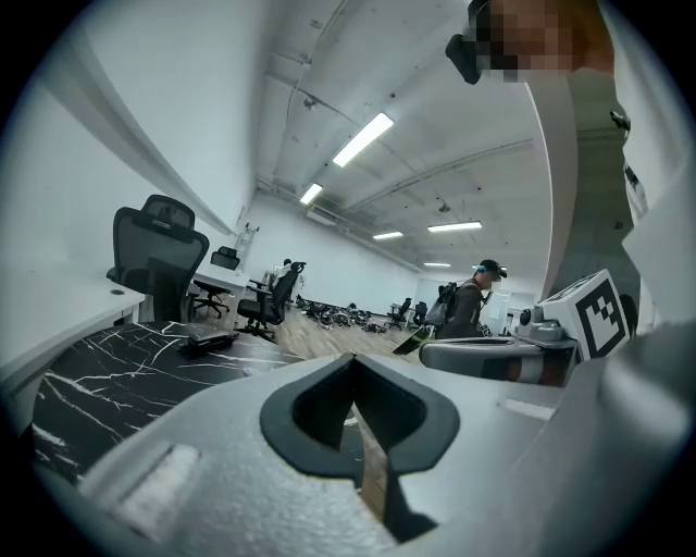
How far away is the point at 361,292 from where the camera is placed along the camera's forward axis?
20.361 ft

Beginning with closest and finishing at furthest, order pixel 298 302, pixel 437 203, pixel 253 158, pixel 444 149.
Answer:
pixel 444 149 < pixel 253 158 < pixel 437 203 < pixel 298 302

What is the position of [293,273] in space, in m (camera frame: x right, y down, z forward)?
(-0.731, -0.010, 2.069)

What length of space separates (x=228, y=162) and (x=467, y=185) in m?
4.269

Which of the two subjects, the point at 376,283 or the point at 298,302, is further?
the point at 376,283

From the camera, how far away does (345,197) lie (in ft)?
14.702

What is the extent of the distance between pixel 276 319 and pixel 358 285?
14.731 feet

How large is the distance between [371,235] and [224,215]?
462.6cm

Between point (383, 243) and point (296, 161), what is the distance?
14.119 ft

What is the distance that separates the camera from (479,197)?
2.880 m

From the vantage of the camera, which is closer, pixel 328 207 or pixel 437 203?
pixel 437 203

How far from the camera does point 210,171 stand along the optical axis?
1386mm

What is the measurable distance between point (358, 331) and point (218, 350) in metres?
3.712

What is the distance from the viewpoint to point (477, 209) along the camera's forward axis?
3.286 m

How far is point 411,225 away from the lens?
5.349 meters

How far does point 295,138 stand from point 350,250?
4.082 meters

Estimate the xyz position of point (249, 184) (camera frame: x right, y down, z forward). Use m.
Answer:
(-2.474, -2.237, 3.411)

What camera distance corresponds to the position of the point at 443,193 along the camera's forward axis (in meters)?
3.237

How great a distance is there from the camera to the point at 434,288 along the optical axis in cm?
598.7

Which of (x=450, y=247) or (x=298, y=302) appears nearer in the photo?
(x=298, y=302)

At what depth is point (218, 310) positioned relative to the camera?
205.2 cm

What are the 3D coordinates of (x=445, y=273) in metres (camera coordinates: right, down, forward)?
(3.779, -0.028, 5.923)

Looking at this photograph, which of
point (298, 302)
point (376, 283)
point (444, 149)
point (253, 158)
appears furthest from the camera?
point (376, 283)
